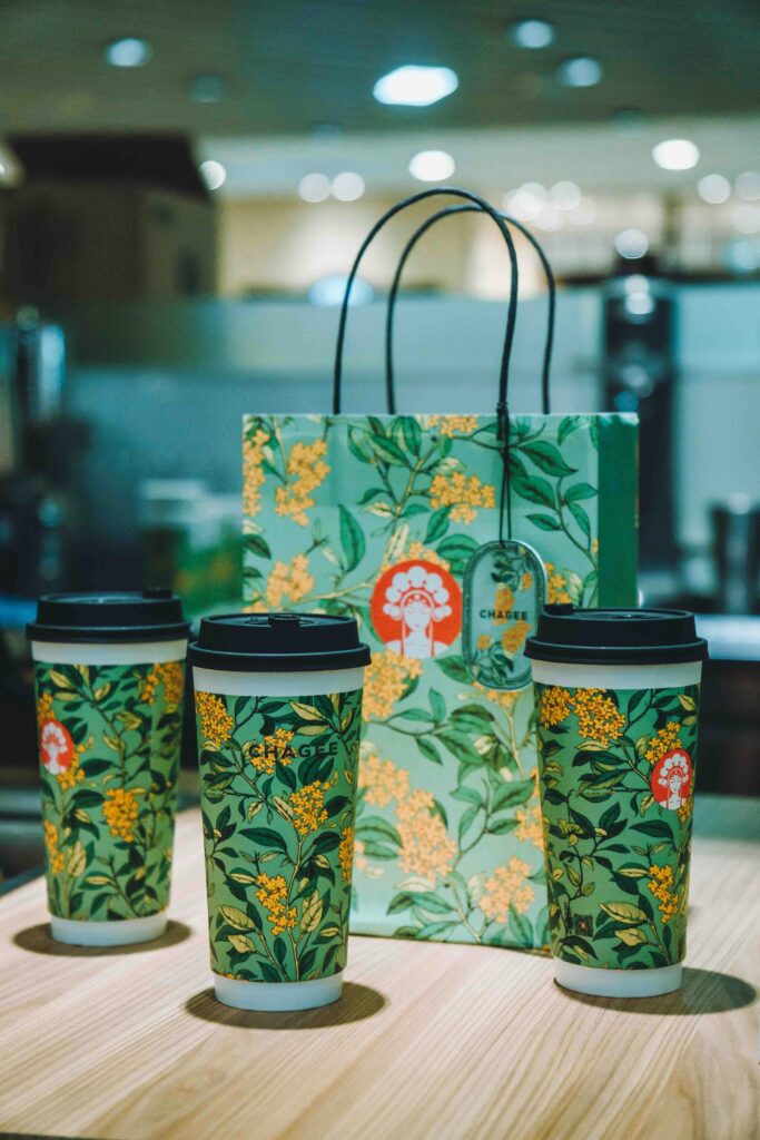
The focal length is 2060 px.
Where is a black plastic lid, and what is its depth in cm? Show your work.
Pixel: (277, 644)
Edge pixels: (190, 644), (368, 648)
Size in the image = √((368 − 190)² + (648 − 644)²) = 178 px
True size ≈ 8.7 cm
Distance = focal length × true size ÷ size in the image = 2060 × 8.7 ÷ 178 = 100.7 cm
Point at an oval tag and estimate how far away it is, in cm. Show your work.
Pixel: (502, 612)
Edge pixels: (493, 687), (510, 538)
Size in the image = √((510 − 493)² + (687 − 538)²) = 150 px
True size ≈ 8.2 cm
Distance = focal length × true size ÷ size in the image = 2060 × 8.2 ÷ 150 = 112.6 cm
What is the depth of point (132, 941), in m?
1.14
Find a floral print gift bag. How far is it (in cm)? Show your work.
Pixel: (442, 622)
Edge pixels: (425, 195), (460, 936)
Size in the image = √((460 − 425)² + (936 − 195)²) = 742 px
True size ≈ 41.1 cm
Distance = focal length × true size ÷ size in the image = 2060 × 41.1 ÷ 742 = 114.1 cm
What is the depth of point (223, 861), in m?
1.01
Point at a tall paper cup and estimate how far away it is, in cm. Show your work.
Pixel: (278, 802)
Edge pixels: (278, 613), (278, 1006)
Size in the image = 1006 − 613 = 393 px
True size ≈ 19.3 cm
Distance = focal length × true size ÷ size in the image = 2060 × 19.3 ÷ 393 = 101.2 cm
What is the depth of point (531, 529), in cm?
112.0
